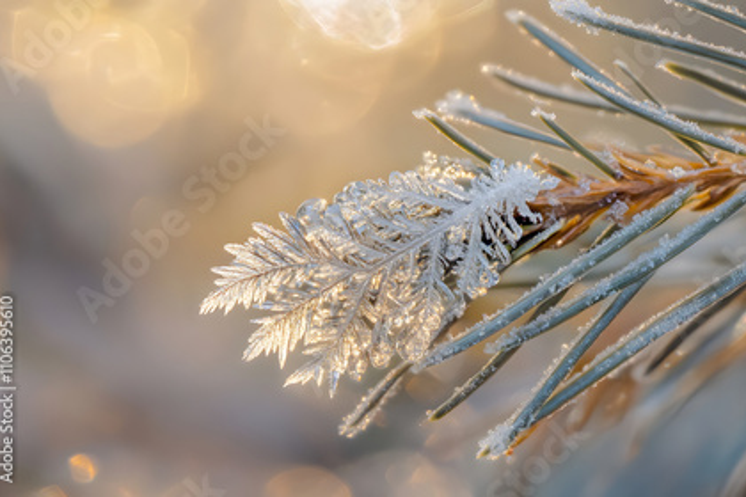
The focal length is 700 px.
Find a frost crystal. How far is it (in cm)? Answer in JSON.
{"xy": [379, 265], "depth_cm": 5.1}
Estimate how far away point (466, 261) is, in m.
0.050
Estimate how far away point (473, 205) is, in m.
0.051
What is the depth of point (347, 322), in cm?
5.1
